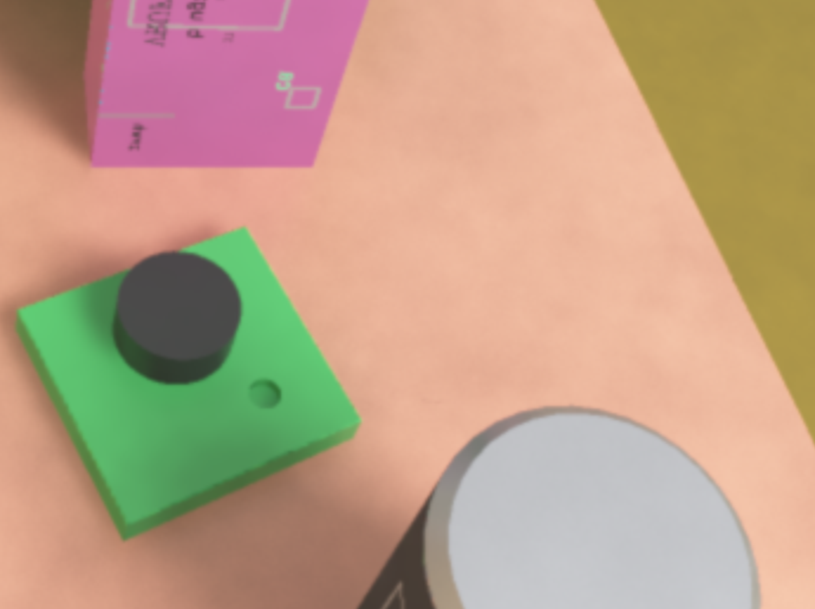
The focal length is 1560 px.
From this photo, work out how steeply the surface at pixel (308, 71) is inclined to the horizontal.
90 deg

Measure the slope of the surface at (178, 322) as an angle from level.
0 deg

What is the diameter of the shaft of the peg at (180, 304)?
3cm

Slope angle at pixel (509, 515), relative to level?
0 deg

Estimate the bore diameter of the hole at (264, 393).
1cm

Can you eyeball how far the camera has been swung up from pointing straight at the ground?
33 deg

